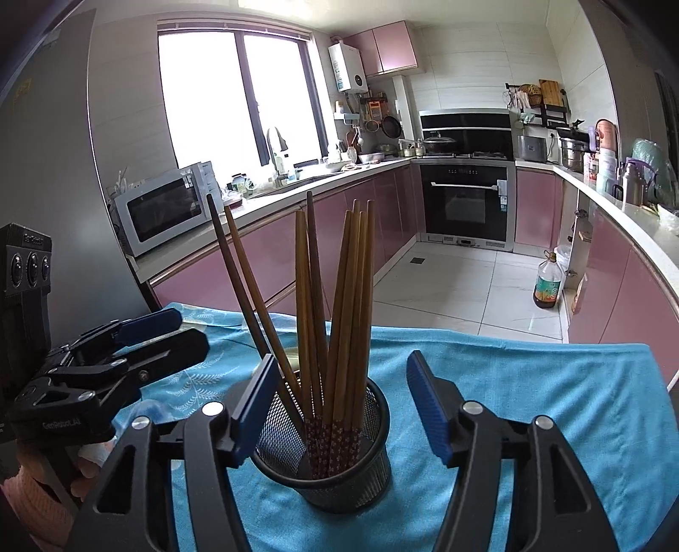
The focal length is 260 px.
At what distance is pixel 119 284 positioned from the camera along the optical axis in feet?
1.60

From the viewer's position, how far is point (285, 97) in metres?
1.64

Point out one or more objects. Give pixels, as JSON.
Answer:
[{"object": "black mesh holder", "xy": [348, 494]}]

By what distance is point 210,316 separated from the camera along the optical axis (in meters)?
0.45

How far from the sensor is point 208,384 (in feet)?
0.99

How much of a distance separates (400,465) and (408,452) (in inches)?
0.59

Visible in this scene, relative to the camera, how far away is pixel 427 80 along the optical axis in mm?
1819

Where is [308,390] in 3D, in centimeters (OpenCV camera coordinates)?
(-2.2, 6.5, 16.6)

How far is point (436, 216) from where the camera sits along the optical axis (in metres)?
2.13

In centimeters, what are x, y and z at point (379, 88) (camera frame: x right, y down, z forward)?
(39.8, -214.8, 208.4)

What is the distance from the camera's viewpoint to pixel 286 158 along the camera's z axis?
1.54 m

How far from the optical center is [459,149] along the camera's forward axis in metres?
1.90

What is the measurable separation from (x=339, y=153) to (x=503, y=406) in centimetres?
225.8

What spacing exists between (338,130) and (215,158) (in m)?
1.15

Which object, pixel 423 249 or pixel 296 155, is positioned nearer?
pixel 296 155

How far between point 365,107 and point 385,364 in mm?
2694

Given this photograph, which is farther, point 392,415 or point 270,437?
point 392,415

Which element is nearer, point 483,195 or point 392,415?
point 392,415
